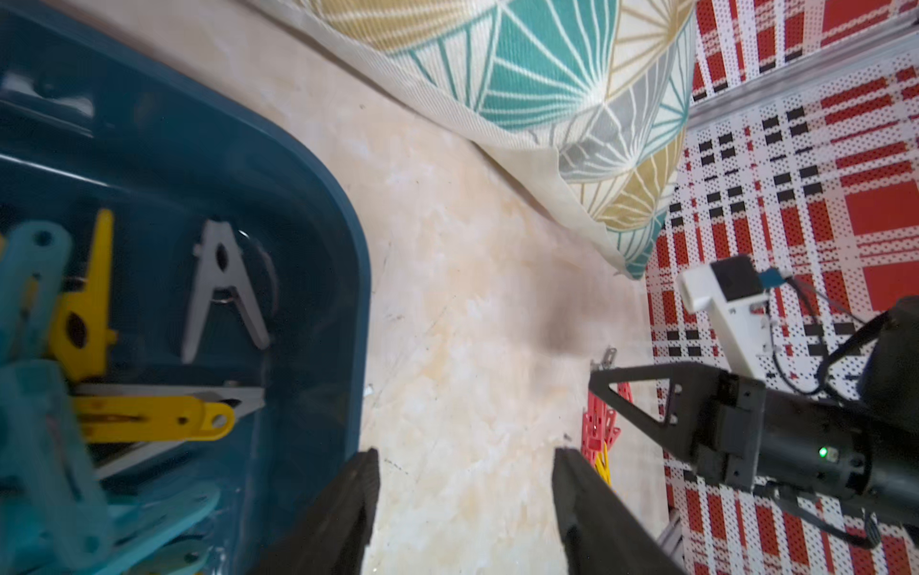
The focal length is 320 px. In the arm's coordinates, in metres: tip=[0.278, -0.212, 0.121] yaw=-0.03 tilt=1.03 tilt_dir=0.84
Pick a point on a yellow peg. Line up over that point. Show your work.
Yellow peg: pixel (81, 336)
Where the gripper would land: (309, 425)
Gap right in the image ~ -0.084 m
Gap up in the image ~ 0.036 m
Image right, in the arm's axes = (cos(yaw), sin(yaw)) = (cos(-0.03), sin(-0.03)) = (1.000, -0.030)
Image up, in the arm's axes = (-sin(yaw), cos(yaw)) = (0.030, 1.000)
Move = gap right * image right + gap up * image up = -0.084 * (1.000, -0.030) + 0.036 * (0.030, 1.000) = (-0.083, 0.039) m
Target = tip + move = (0.278, -0.212) + (-0.083, 0.039) = (0.195, -0.173) m
Distance to move = sqrt((-0.083)**2 + 0.039**2) = 0.092 m
Lined up before moving (within 0.02 m)? 0.092 >= 0.02, so no
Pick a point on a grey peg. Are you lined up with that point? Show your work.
Grey peg: pixel (221, 270)
Where the gripper would land: (309, 425)
Gap right in the image ~ -0.050 m
Gap up in the image ~ 0.066 m
Image right, in the arm's axes = (cos(yaw), sin(yaw)) = (cos(-0.03), sin(-0.03)) = (1.000, -0.030)
Image up, in the arm's axes = (-sin(yaw), cos(yaw)) = (0.030, 1.000)
Move = gap right * image right + gap up * image up = -0.050 * (1.000, -0.030) + 0.066 * (0.030, 1.000) = (-0.048, 0.068) m
Target = tip + move = (0.278, -0.212) + (-0.048, 0.068) = (0.230, -0.144) m
Distance to move = sqrt((-0.048)**2 + 0.068**2) = 0.083 m
Lined up (within 0.02 m)? 0.083 >= 0.02, so no
